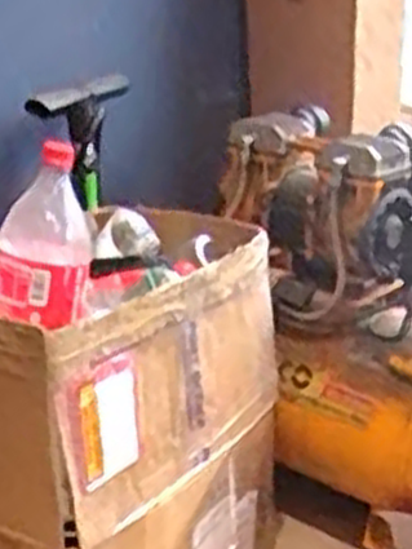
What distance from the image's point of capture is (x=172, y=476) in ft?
3.821

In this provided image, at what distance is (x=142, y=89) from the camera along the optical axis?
1.507 meters

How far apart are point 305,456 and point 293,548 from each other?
146 millimetres

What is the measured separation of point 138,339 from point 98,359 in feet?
0.235

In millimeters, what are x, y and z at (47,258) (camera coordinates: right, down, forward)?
(-160, -14, 1070)

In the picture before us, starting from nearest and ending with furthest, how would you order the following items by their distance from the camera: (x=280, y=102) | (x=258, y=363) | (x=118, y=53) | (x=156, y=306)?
(x=156, y=306), (x=258, y=363), (x=118, y=53), (x=280, y=102)

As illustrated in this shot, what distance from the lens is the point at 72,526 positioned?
1045mm

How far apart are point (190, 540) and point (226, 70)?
83.9 cm

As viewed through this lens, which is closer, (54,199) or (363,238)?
(54,199)

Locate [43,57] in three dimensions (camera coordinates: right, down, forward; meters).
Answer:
(-0.210, -0.281, 1.416)

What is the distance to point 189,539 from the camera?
121.1 cm

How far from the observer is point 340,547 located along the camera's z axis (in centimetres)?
148.1

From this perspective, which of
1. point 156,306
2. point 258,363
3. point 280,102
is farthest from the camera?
point 280,102

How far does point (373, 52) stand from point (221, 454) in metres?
0.695

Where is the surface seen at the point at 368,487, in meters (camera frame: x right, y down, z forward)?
(0.227, 0.299, 1.399)

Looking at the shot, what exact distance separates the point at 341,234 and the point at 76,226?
1.544ft

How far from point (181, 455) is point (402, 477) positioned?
1.158ft

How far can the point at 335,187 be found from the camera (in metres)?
1.413

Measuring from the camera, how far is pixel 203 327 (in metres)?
1.199

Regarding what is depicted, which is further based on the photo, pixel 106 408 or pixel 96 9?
pixel 96 9

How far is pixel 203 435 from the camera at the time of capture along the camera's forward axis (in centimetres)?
121.5

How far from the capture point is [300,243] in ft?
4.855
